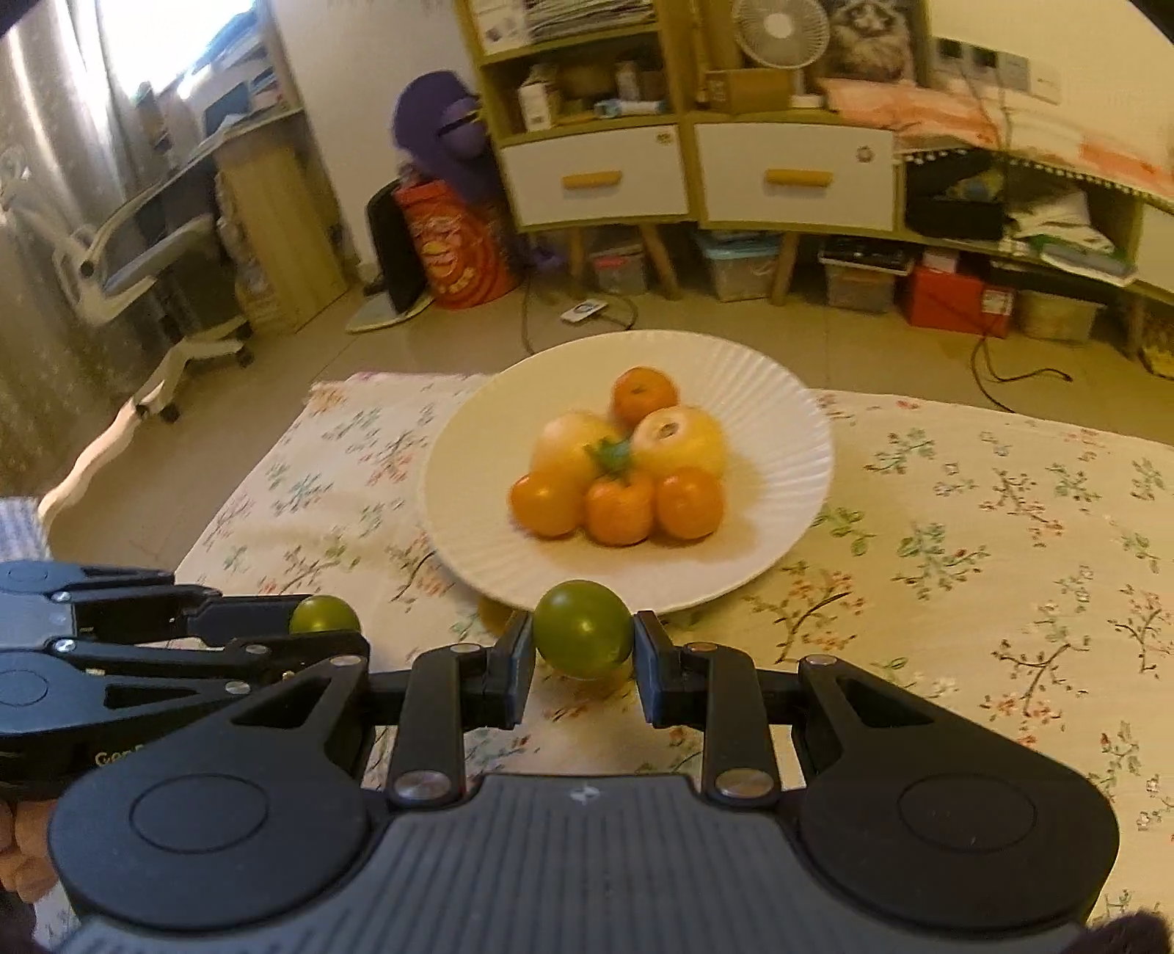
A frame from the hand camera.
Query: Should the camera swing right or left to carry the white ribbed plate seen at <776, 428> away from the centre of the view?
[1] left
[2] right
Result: 1
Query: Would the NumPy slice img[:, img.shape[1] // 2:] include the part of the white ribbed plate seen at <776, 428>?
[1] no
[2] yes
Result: 2
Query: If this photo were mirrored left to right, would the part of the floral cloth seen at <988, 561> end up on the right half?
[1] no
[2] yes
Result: 1
